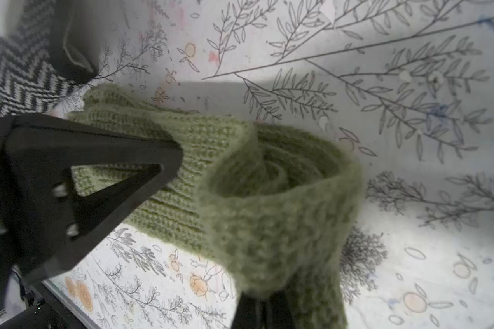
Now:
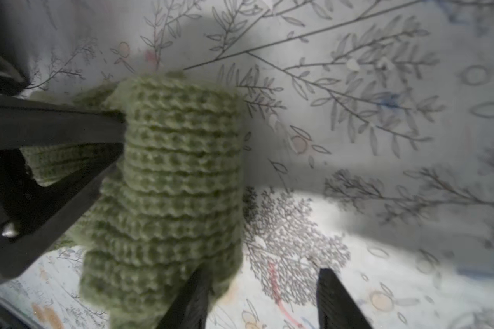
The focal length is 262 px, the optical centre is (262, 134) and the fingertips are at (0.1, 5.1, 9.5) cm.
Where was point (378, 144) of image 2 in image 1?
[423, 150]
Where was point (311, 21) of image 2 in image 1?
[369, 35]
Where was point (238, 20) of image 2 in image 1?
[300, 30]
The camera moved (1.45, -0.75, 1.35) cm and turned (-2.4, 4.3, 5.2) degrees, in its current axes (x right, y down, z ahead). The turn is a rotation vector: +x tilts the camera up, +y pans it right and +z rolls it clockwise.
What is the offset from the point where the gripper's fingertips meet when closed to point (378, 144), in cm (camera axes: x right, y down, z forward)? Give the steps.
In image 1: (423, 150)
Lens distortion: small
Without the rotation = (423, 150) rotated by (2.4, -4.3, -5.2) degrees = (397, 125)
Parallax in x = 397 - 378 = 19 px
Pixels from centre = 397 - 262 = 135 px
Depth = (focal length × move right - pixels from centre × move ahead) / parallax = (262 × 1.45 - 135 × 1.35) / 19 = (379.9 - 182.25) / 19 = 197.65 / 19 = 10.4 cm
Right of the camera = (x - centre x) × depth / focal length = (378 - 262) × 10.4 / 262 = 4.6 cm
Down from the camera = (y - centre y) × depth / focal length = (144 - 134) × 10.4 / 262 = 0.4 cm
Offset = (right, down, depth) - fingertips = (4.6, 0.4, 10.4) - (0.1, 5.1, 9.5) = (4.5, -4.7, 0.9) cm
Between the fingers? no
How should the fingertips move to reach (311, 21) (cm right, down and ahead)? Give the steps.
In image 1: (369, 35)
Lens distortion: small
Without the rotation = (369, 35) rotated by (2.4, -4.3, -5.2) degrees = (339, 17)
Parallax in x = 339 - 311 = 28 px
Pixels from centre = 339 - 262 = 77 px
Depth = (focal length × move right - pixels from centre × move ahead) / parallax = (262 × 1.45 - 77 × 1.35) / 28 = (379.9 - 103.95) / 28 = 275.95 / 28 = 9.9 cm
Right of the camera ≈ 1.9 cm
Down from the camera ≈ -4.0 cm
Offset = (right, down, depth) - fingertips = (1.9, -4.0, 9.9) - (0.1, 5.1, 9.5) = (1.8, -9.1, 0.4) cm
Between the fingers? no
